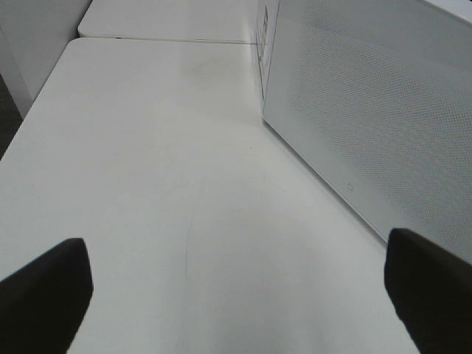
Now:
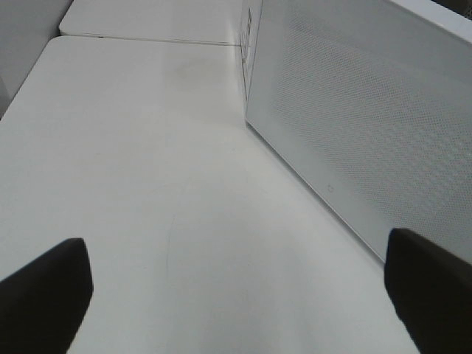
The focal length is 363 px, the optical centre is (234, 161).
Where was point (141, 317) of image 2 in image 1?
[161, 315]
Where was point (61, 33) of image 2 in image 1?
[80, 35]
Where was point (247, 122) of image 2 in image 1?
[264, 121]
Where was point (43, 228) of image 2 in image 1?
[65, 227]
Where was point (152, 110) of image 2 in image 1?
[169, 110]
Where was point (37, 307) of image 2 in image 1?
on the gripper
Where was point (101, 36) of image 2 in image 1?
[118, 37]
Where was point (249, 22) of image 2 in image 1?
[265, 20]
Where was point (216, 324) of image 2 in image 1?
[235, 323]
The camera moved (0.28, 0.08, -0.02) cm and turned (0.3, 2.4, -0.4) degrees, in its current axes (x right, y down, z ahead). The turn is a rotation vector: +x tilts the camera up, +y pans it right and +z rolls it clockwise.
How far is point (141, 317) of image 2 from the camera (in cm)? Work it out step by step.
In image 1: (161, 315)
Lens distortion: small
With the camera's turn undone = (161, 315) rotated by (-0.3, -2.4, 0.4) degrees = (144, 318)
Parallax in x = 144 - 141 = 3 px, too small to triangulate
Depth by eye ≈ 34.0 cm
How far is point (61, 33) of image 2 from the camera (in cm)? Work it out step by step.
In image 1: (80, 35)
Lens distortion: small
With the camera's turn undone = (80, 35) rotated by (-0.3, -2.4, 0.4) degrees = (63, 34)
Parallax in x = 63 - 61 = 2 px, too small to triangulate
Depth by eye ≈ 67.8 cm
